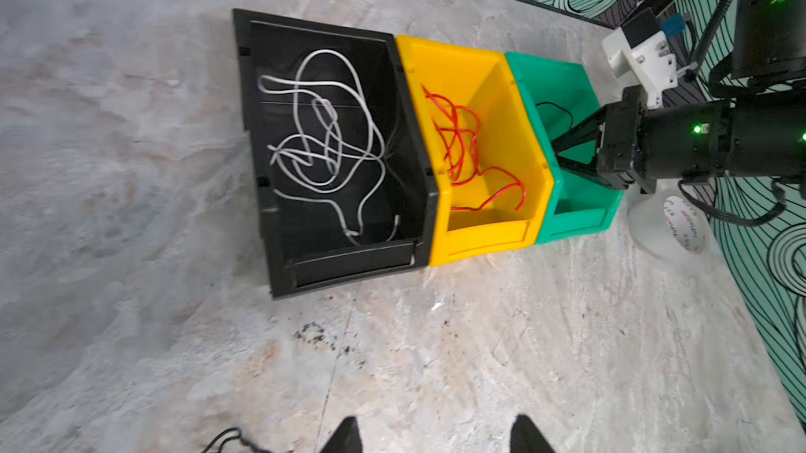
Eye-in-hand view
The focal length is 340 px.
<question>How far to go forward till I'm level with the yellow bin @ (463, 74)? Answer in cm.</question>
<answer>30.7 cm</answer>
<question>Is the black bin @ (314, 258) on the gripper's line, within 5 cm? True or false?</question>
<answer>false</answer>
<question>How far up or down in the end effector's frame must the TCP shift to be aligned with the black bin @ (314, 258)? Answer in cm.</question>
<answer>2.8 cm down</answer>
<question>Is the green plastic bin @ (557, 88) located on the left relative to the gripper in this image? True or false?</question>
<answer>false</answer>
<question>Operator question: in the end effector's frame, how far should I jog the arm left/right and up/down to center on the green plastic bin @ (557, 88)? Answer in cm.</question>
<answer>15.4 cm right, 5.6 cm up</answer>
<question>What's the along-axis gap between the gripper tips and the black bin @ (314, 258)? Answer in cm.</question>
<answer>14.0 cm</answer>
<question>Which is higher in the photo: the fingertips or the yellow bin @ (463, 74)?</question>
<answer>the yellow bin @ (463, 74)</answer>
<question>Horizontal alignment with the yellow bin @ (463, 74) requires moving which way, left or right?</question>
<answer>right</answer>
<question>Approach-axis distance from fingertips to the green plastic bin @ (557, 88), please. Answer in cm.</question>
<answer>37.7 cm</answer>
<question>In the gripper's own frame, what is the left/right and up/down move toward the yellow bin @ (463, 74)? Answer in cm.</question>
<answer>3.3 cm right, 7.3 cm up</answer>
